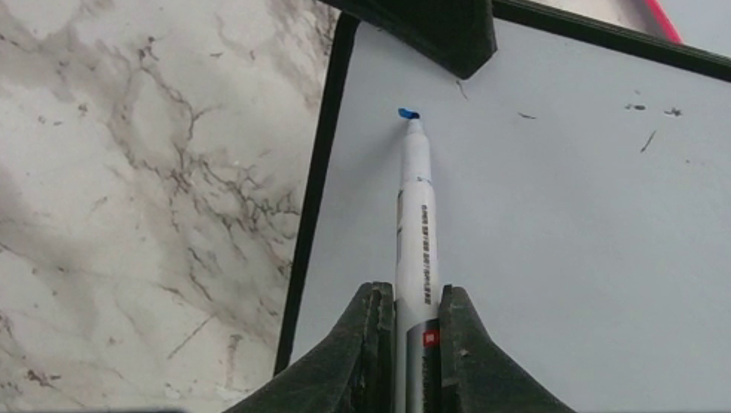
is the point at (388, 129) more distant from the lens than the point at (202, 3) No
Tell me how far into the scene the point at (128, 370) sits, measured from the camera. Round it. 32 cm
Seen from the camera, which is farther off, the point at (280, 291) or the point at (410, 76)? The point at (280, 291)
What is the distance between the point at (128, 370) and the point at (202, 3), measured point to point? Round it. 21 cm
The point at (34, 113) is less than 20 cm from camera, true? No
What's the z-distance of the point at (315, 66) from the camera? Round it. 38 cm
